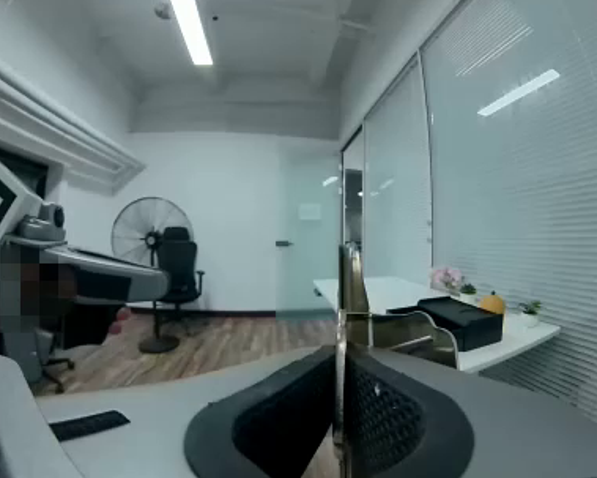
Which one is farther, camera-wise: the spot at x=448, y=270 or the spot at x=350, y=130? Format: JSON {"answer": "spot at x=350, y=130"}
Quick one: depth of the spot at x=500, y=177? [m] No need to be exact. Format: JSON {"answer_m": 0.7}
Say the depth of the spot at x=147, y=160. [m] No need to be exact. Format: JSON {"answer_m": 3.1}
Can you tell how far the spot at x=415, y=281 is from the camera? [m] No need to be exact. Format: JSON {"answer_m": 1.3}
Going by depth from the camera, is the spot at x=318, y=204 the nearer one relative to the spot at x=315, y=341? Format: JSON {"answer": false}
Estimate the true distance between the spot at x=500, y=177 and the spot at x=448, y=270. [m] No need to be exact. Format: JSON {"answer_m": 0.5}
